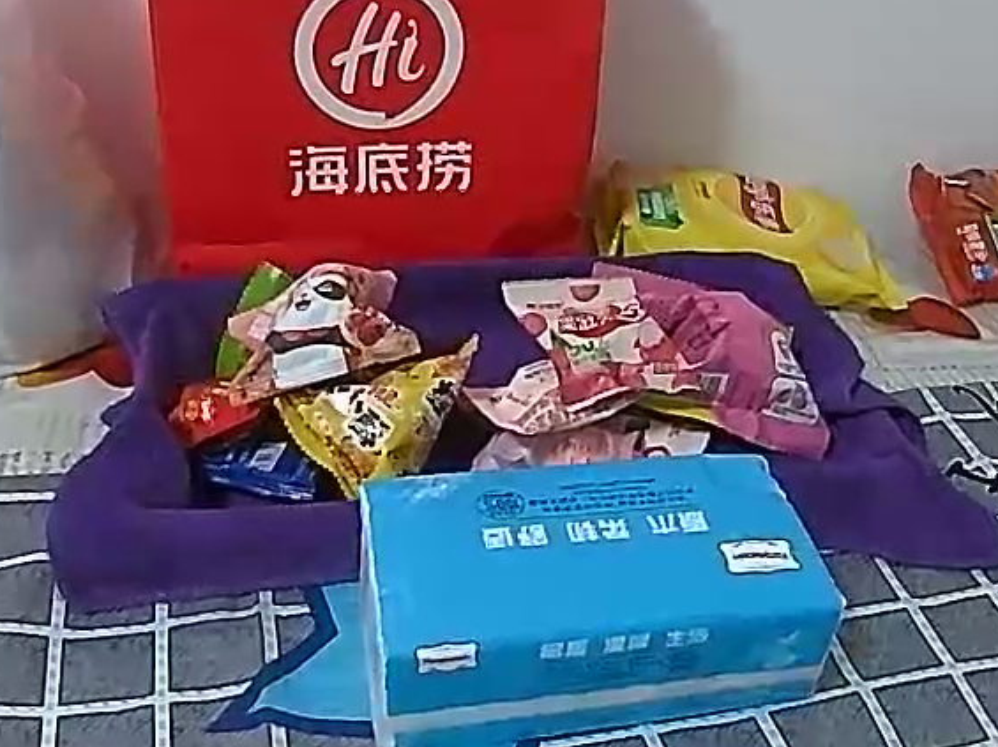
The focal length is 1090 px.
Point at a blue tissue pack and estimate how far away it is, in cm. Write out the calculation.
Pixel: (597, 599)
Edge pixels: (364, 619), (828, 572)
Span in the image = √((828 − 364)² + (619 − 572)²) = 466 px
True span ≈ 15.6 cm
Distance = focal length × true span / span in the image = 1090 × 15.6 / 466 = 36.5 cm
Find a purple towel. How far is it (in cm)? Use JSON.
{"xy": [147, 537], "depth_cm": 38.5}
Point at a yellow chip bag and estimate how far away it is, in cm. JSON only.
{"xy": [748, 228], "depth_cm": 63.6}
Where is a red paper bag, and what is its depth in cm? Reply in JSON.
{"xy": [380, 43], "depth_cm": 50.3}
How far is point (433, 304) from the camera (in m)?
0.573
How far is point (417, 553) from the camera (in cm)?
35.6
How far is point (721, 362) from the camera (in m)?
0.481
